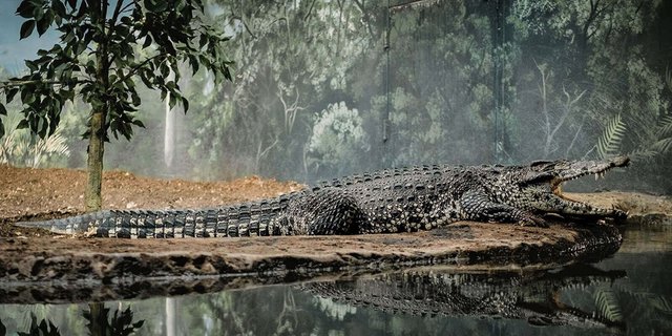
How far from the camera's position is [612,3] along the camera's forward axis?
6543mm

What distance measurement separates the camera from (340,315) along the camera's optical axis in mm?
2188

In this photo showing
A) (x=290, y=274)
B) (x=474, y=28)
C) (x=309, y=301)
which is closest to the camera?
(x=309, y=301)

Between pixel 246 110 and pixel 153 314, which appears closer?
pixel 153 314

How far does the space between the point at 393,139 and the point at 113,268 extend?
198 inches

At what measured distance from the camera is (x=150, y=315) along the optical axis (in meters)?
2.17

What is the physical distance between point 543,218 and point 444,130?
2292 millimetres

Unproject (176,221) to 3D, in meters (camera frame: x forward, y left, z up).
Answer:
(4.57, 1.03, -0.34)

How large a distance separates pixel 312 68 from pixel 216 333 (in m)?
6.58

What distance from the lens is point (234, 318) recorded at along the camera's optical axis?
215 centimetres

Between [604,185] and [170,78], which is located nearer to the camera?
[604,185]

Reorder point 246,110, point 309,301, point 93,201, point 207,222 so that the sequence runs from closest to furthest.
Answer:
point 309,301 < point 207,222 < point 93,201 < point 246,110

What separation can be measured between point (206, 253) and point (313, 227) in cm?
171

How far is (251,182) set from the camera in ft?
27.7

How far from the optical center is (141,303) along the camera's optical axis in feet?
7.77

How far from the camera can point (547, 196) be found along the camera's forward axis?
508cm

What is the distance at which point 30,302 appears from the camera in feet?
7.81

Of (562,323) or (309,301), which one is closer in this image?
(562,323)

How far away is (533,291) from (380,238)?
1.42 meters

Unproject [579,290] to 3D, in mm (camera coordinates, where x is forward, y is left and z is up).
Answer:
(2697, -933, -470)

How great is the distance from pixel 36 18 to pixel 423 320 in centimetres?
396

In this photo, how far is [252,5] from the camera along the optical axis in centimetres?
891

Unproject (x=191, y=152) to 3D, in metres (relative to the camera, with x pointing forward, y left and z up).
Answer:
(9.16, 1.88, 0.20)
